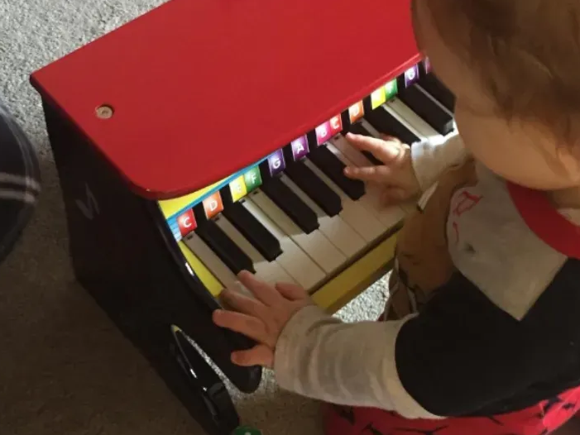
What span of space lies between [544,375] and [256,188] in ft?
1.20

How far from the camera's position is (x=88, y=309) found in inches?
49.2

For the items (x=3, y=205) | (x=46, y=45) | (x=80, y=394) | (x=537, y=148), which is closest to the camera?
(x=537, y=148)

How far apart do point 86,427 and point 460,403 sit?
0.59 m

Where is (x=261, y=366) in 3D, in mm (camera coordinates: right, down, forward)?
(-30, 158, 895)

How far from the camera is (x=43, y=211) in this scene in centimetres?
133

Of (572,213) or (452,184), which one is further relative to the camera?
(452,184)

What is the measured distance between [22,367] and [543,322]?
2.55ft

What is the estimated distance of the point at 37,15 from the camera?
1539 mm

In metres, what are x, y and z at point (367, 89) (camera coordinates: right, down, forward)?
(0.08, -0.13, 0.85)

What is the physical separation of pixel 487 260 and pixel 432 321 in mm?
76

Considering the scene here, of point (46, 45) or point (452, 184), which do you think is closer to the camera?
point (452, 184)

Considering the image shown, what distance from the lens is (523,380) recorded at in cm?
75

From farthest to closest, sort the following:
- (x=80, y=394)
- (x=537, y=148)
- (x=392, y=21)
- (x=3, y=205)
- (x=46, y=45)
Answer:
(x=46, y=45)
(x=80, y=394)
(x=392, y=21)
(x=3, y=205)
(x=537, y=148)

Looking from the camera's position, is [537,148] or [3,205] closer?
[537,148]

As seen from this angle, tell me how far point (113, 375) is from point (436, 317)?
0.60 metres

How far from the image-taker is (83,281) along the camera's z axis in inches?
48.8

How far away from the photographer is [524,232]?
719 mm

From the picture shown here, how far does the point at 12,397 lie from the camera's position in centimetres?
117

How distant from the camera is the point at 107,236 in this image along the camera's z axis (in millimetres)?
1000

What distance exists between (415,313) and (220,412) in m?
0.34

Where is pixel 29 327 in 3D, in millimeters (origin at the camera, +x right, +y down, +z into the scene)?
(-382, 161, 1230)

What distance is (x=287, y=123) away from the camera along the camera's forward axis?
820 mm
